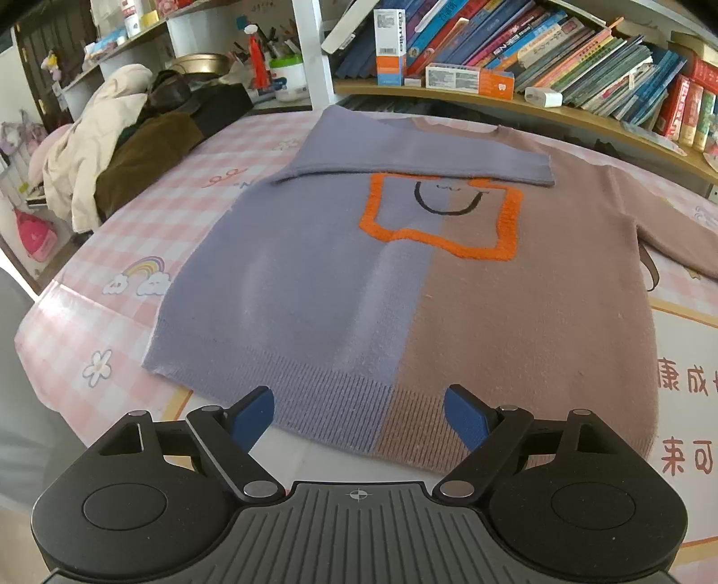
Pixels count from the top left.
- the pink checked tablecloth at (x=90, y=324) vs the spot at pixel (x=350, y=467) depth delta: 3.6 inches.
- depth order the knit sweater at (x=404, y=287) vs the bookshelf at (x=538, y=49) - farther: The bookshelf.
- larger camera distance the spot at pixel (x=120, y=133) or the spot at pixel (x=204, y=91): The spot at pixel (x=204, y=91).
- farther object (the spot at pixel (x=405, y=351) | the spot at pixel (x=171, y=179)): The spot at pixel (x=171, y=179).
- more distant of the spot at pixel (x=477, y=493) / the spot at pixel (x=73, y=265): The spot at pixel (x=73, y=265).
